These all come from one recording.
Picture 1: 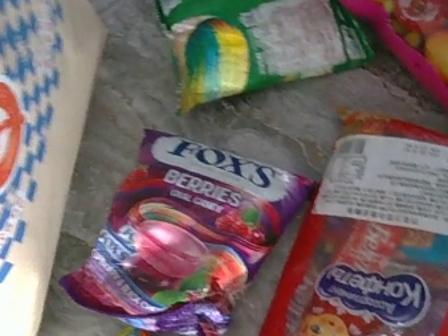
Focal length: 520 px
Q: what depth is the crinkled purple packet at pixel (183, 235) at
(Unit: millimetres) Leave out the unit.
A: 328
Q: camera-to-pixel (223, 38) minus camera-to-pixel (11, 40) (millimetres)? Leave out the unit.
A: 134
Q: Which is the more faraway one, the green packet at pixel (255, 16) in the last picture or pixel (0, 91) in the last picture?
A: green packet at pixel (255, 16) in the last picture
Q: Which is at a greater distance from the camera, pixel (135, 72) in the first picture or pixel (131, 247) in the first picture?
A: pixel (135, 72) in the first picture
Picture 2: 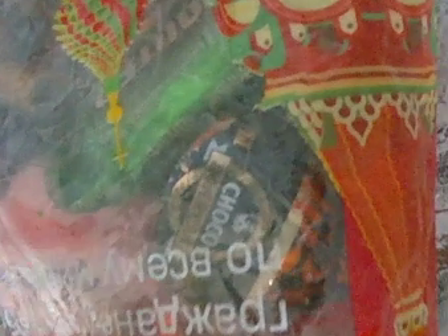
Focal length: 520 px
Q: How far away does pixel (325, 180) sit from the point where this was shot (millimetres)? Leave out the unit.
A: 66
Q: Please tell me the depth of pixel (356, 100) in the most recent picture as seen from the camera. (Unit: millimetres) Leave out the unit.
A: 66
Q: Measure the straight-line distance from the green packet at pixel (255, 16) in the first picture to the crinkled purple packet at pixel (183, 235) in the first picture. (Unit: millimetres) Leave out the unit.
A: 178
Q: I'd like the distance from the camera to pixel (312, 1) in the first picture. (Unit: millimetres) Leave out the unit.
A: 406
